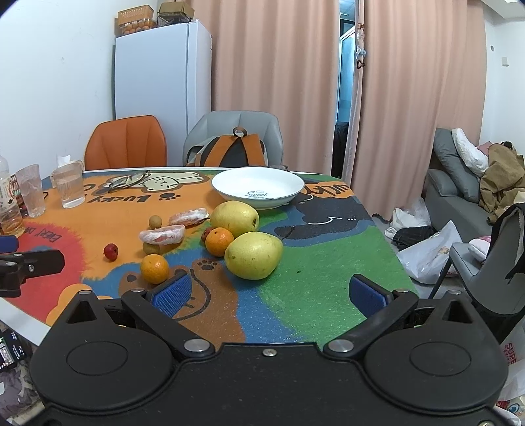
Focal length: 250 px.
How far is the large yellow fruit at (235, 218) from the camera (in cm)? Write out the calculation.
Real size ≈ 7.3 cm
Edge pixels: (214, 208), (257, 228)
Size in the image = √((257 - 214)² + (228 - 208)²) = 47 px
Distance = focal length · real size / size in the image = 250 · 7.3 / 47 = 38.8 cm
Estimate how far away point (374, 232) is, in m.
0.432
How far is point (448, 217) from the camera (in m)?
1.479
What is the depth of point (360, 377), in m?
0.044
